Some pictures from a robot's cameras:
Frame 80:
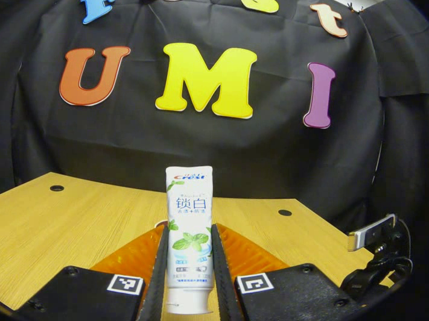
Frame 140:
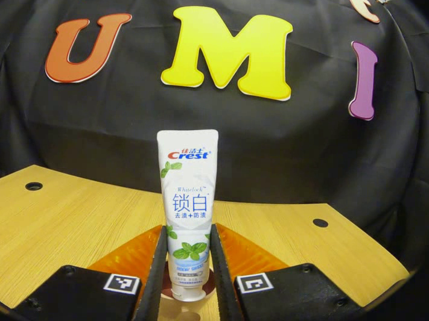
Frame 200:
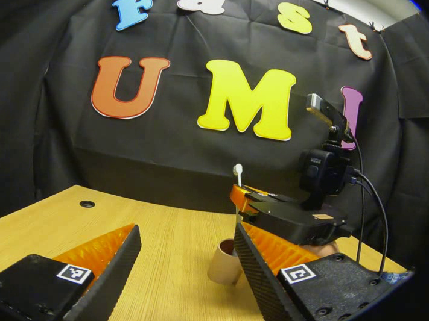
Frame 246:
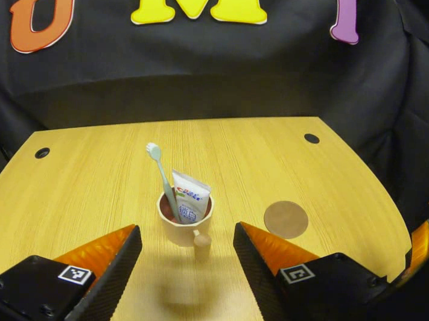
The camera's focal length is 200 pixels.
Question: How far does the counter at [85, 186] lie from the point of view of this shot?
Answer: ~13.5 inches

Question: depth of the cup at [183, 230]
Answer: ~8.9 inches

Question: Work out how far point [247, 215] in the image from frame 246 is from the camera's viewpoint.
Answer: ~13.1 inches

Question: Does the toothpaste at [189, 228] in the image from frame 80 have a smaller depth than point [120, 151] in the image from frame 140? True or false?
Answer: True

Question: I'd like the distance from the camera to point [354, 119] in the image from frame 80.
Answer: ~25.8 inches

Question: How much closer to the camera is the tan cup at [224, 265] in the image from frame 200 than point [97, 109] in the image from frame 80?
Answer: 11.0 inches

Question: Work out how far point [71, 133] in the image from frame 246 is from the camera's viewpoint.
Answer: ~19.3 inches

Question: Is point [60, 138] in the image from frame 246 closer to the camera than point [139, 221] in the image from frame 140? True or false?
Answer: False

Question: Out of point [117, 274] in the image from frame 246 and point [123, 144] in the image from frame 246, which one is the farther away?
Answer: Point [123, 144] in the image from frame 246

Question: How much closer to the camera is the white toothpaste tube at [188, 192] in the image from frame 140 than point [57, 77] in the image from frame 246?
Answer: 9.6 inches

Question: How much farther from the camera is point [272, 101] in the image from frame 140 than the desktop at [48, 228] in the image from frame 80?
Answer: 6.6 inches

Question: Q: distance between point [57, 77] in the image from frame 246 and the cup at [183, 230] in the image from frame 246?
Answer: ~22.0 inches

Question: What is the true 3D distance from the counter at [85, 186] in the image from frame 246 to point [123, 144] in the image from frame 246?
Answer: ~6.9 inches

